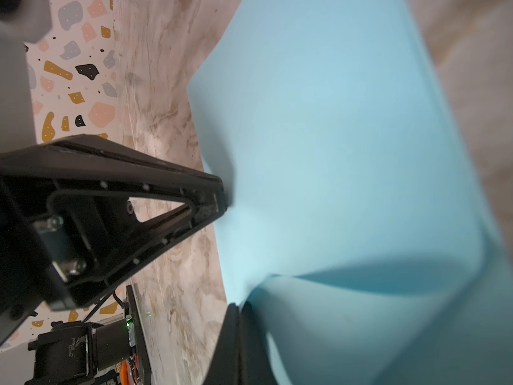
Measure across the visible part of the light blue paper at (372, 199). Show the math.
Physical size ~ 9.8 cm
Opposite edges: (220, 260), (469, 161)
Apparent size = sqrt((469 - 220)**2 + (260 - 161)**2) = 268 px
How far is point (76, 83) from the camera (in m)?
0.502
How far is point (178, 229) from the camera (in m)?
0.102
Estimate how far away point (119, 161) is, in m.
0.100
